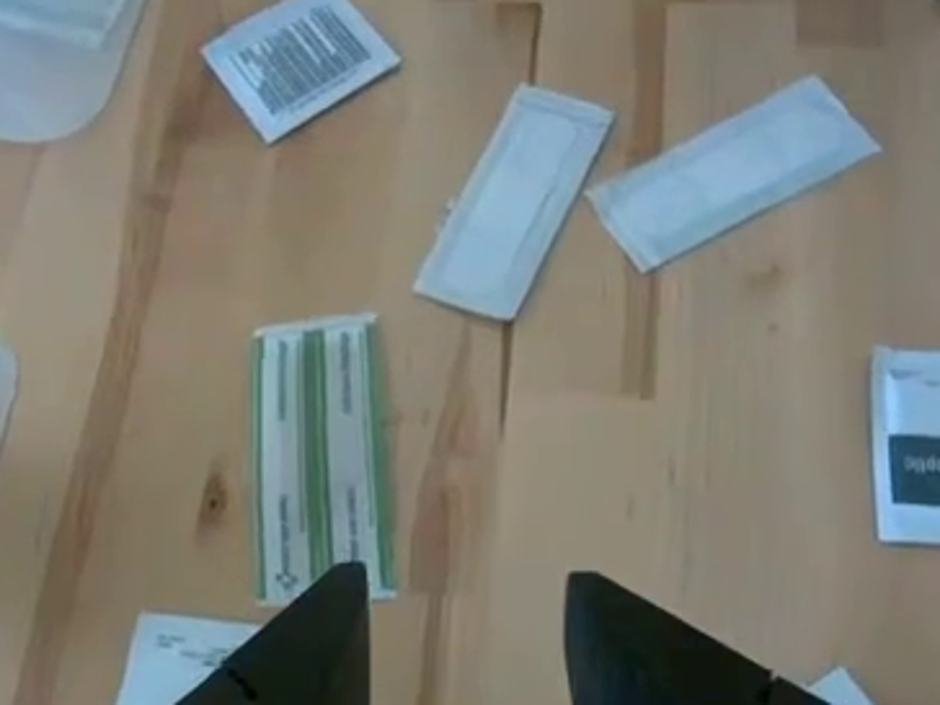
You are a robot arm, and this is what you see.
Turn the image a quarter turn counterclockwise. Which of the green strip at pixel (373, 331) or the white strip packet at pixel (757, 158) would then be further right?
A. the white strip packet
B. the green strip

B

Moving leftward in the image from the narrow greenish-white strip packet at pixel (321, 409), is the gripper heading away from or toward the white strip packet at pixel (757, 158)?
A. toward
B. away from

B

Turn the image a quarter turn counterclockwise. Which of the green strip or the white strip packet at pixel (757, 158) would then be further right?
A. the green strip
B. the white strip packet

A

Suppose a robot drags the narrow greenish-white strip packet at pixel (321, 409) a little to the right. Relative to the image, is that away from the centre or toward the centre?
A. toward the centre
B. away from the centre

A

